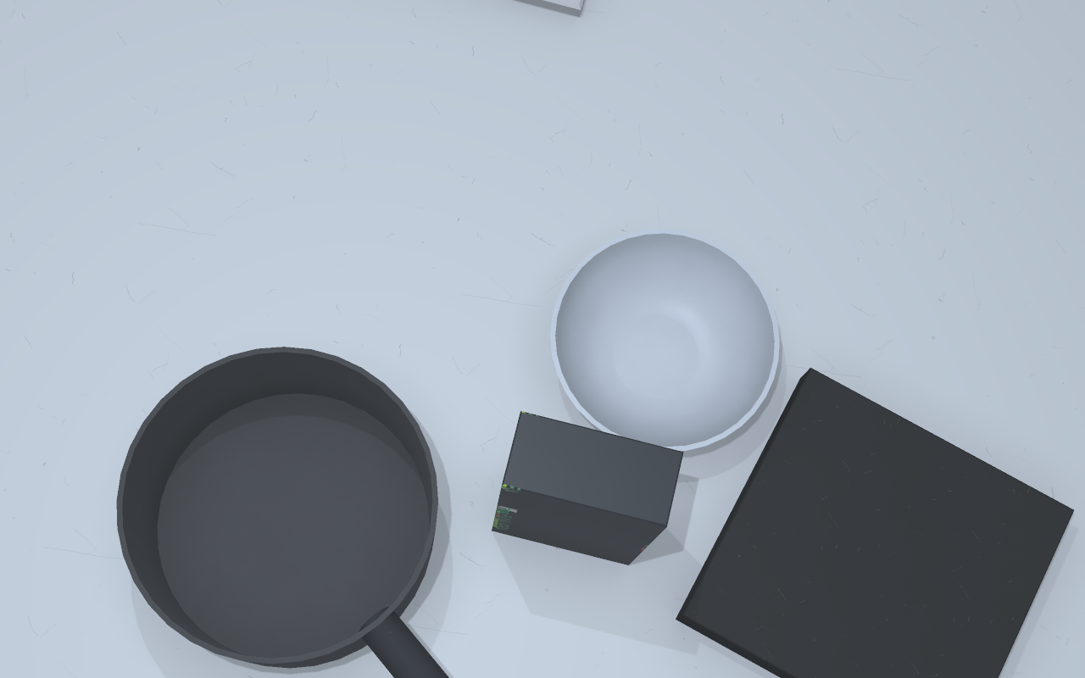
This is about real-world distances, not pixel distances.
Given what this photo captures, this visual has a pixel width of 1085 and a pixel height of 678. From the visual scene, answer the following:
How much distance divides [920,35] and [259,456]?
507 mm

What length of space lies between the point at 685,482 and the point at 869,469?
0.109 m

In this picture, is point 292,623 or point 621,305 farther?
point 621,305

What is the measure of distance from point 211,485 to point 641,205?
316 mm

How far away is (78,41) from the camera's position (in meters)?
0.996

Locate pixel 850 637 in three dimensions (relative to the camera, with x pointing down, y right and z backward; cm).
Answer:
(17.2, 17.7, -89.9)

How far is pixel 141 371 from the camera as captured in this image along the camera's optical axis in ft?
3.097

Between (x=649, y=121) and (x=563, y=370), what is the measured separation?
187 millimetres

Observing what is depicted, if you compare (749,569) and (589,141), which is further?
(589,141)

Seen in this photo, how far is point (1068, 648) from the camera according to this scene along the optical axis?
93.6 centimetres

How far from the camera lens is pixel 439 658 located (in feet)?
2.991

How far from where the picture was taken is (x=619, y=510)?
0.772 meters

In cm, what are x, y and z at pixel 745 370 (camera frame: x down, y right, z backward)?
(1.9, 12.3, -94.6)

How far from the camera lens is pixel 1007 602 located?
2.986 feet

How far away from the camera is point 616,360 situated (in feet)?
3.149

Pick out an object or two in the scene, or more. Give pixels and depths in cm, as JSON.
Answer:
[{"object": "pot", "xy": [282, 512], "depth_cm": 92.4}]

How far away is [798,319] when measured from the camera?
3.209ft
